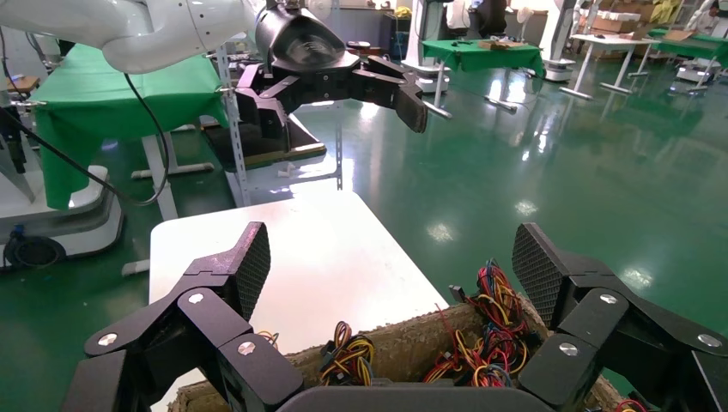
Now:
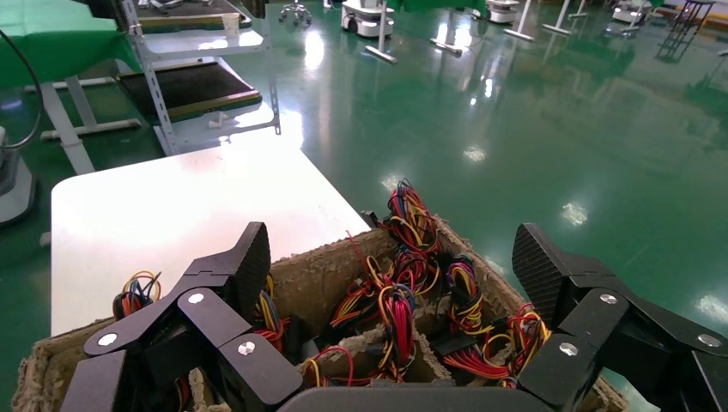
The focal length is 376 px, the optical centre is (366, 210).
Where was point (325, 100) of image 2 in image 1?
[381, 151]
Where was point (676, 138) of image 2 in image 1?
out of view
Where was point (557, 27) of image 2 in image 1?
[616, 85]
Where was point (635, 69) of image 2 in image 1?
[704, 129]
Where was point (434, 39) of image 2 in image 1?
[488, 95]
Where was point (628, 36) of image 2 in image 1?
[695, 95]
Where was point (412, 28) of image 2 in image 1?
[466, 85]
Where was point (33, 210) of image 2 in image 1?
[118, 242]
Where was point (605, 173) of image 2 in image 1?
[673, 239]
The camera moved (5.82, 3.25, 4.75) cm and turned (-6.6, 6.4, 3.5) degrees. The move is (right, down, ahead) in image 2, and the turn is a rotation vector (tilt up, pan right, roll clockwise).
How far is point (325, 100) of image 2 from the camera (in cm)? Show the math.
Match in image 1: (381, 151)
Lens distortion: small
Without the rotation = (381, 151) rotated by (6.6, -6.4, -3.5) degrees = (334, 106)
Shift in x = 334 − 325 = 9 px, too small to triangulate
Estimated depth ≈ 274.5 cm
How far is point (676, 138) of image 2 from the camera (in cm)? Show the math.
Match in image 1: out of view, so can't triangulate
Estimated depth ≈ 262.7 cm
